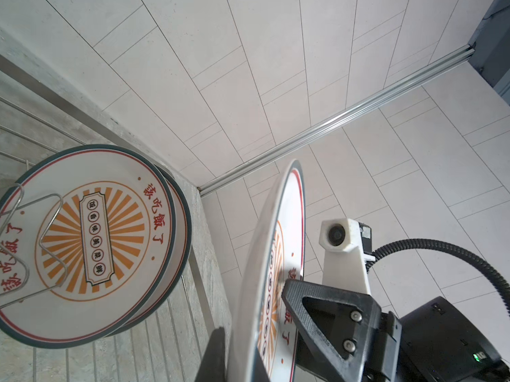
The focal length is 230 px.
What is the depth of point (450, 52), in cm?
67.9
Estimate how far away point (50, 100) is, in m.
0.35
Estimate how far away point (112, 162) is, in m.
0.24
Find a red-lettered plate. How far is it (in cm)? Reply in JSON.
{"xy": [111, 232], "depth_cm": 22.7}
